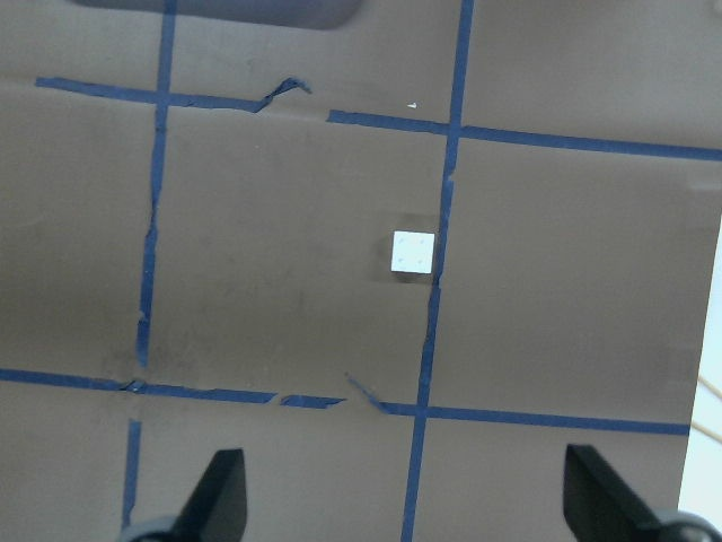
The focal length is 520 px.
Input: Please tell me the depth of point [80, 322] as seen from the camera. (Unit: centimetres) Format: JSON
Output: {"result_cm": 43.1}
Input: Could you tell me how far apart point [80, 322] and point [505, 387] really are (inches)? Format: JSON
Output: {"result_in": 14.1}
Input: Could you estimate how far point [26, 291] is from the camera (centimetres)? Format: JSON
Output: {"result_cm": 42.8}
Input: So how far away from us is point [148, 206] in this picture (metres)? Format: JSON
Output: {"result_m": 0.427}
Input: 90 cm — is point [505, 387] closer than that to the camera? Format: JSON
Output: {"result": true}
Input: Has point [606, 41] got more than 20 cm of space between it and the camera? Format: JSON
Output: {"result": true}
